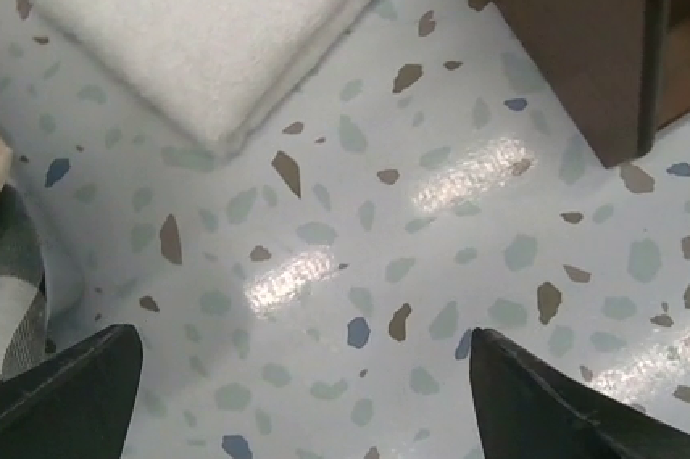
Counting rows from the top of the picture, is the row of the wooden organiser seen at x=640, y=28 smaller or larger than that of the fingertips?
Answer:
Smaller.
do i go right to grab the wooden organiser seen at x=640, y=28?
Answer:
Yes.
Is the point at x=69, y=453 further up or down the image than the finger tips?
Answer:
Down.
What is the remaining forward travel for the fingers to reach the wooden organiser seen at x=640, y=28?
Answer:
101mm.
